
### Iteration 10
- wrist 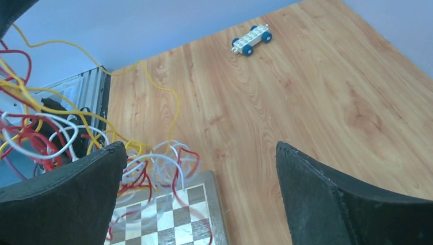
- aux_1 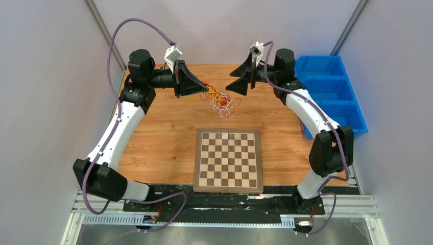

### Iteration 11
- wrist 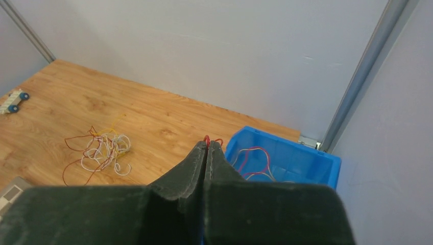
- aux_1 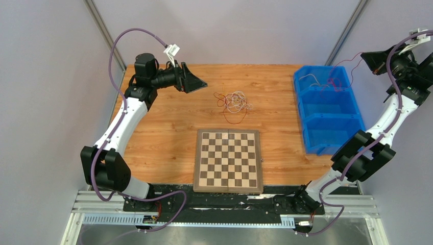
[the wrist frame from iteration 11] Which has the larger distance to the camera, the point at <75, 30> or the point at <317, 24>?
point at <75, 30>

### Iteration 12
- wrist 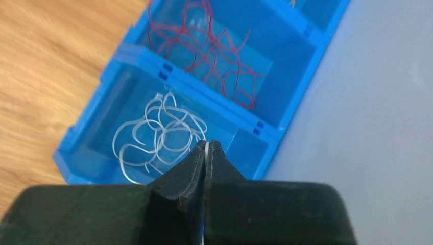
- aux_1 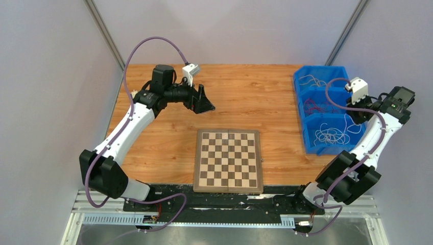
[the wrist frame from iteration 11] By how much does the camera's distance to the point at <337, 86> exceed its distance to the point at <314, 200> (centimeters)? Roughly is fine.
43
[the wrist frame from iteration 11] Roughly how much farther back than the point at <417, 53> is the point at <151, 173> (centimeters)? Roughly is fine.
34
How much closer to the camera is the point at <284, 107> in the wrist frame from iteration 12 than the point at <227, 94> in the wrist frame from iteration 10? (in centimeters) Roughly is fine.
29
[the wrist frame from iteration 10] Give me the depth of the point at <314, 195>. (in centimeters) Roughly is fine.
9
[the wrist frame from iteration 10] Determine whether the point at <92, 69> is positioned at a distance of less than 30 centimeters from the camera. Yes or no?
no
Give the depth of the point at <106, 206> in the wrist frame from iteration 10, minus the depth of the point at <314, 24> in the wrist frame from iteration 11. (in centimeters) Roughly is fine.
-27
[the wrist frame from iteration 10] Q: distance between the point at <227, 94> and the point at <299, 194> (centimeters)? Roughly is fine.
49
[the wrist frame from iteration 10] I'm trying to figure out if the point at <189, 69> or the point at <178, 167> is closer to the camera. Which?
point at <178, 167>
